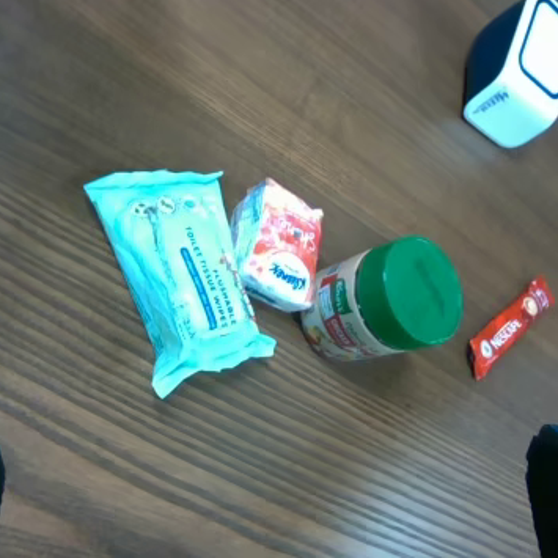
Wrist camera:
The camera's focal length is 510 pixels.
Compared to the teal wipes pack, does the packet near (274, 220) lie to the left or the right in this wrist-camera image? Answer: Right
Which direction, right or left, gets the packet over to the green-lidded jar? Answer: Right
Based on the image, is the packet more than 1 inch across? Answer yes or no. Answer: Yes
